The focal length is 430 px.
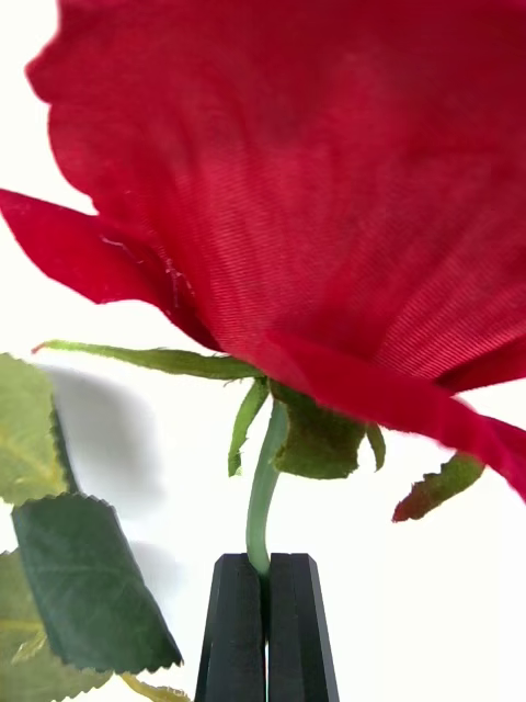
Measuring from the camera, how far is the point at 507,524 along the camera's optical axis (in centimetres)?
14.4

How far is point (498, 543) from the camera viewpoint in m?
0.145

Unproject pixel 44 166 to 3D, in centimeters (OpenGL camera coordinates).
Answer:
(-5.9, 5.2, -11.9)

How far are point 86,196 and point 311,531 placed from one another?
124mm

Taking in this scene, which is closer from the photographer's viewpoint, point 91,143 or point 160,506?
point 91,143

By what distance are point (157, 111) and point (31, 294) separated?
0.062 meters

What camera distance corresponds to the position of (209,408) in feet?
0.435

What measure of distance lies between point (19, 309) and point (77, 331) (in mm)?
17

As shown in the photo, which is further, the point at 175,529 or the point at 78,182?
the point at 175,529

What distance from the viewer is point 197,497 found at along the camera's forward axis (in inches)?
5.42

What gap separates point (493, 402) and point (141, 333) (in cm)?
11.0

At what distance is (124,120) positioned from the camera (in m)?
0.114

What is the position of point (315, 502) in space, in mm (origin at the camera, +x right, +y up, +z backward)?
(19, -49, -140)

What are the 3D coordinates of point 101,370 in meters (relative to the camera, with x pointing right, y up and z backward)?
(-0.047, -0.005, -0.129)

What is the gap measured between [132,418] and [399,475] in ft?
0.286

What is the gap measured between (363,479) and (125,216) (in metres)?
0.108

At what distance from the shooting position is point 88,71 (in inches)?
4.38

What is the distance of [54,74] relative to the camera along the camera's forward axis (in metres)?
0.113

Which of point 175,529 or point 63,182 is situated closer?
point 63,182

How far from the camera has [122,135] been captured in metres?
0.115

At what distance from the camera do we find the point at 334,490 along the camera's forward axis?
13.9 cm
